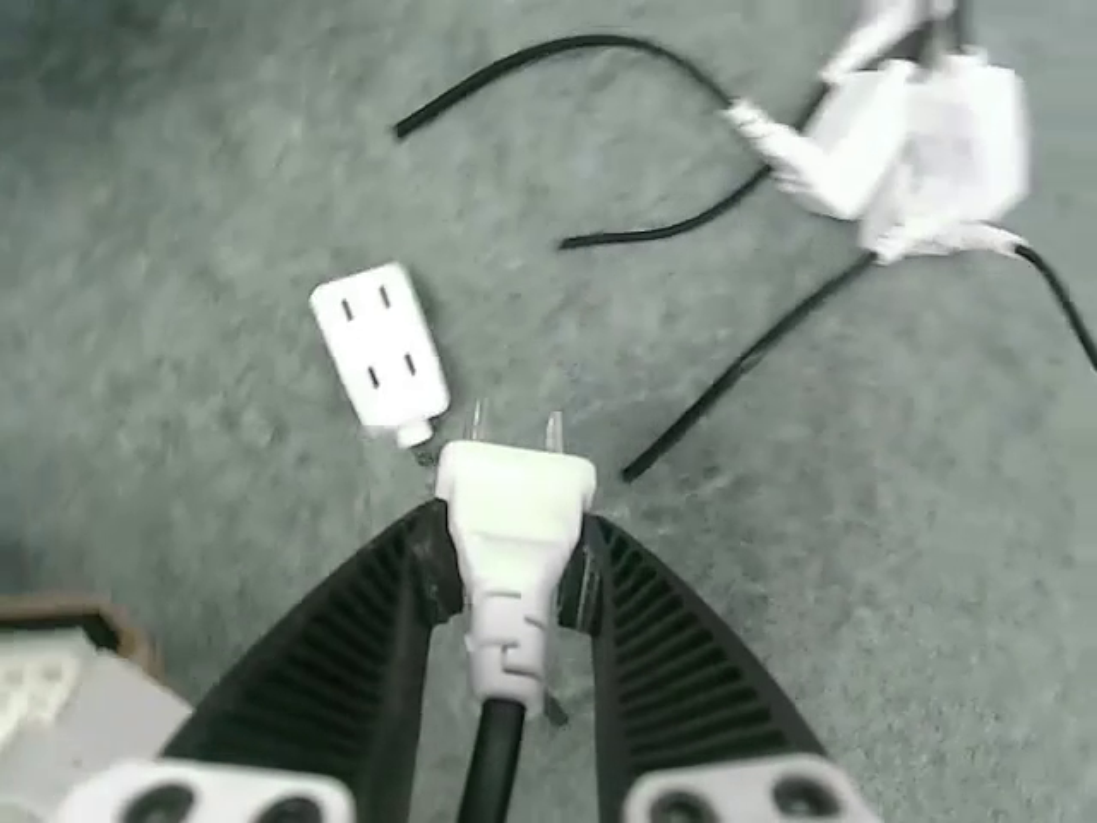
the white outlet block at <379, 348> longest dimension	2.3in
line length the white two-prong plug at <516, 498> to the white outlet block at <379, 348>	5.1in
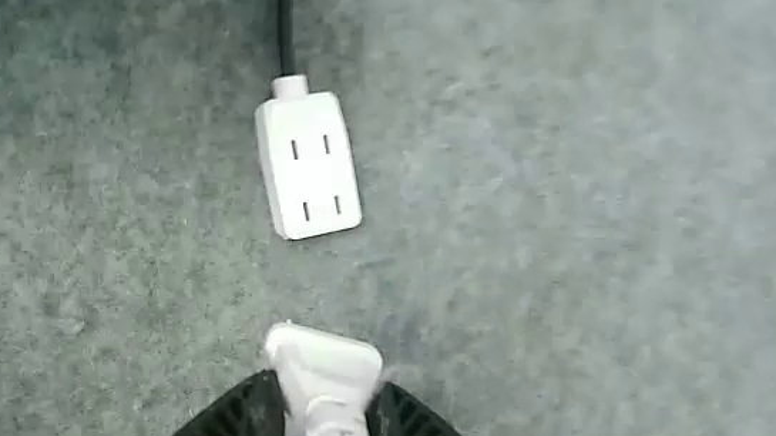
the white outlet socket at <309, 167> longest dimension	2.4in
line length the white outlet socket at <309, 167> to the white two-prong plug at <325, 371>	5.3in
